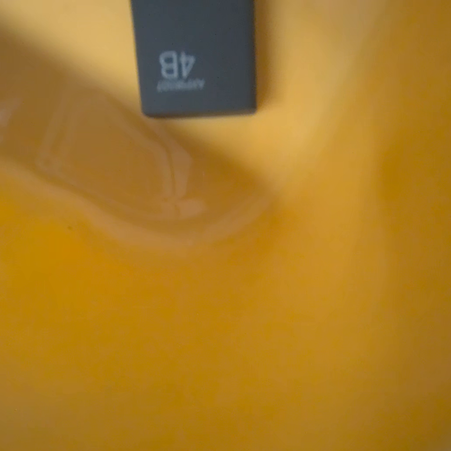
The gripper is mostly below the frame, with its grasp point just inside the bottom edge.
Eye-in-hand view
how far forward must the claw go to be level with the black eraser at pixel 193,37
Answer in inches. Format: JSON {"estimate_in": 0.3}
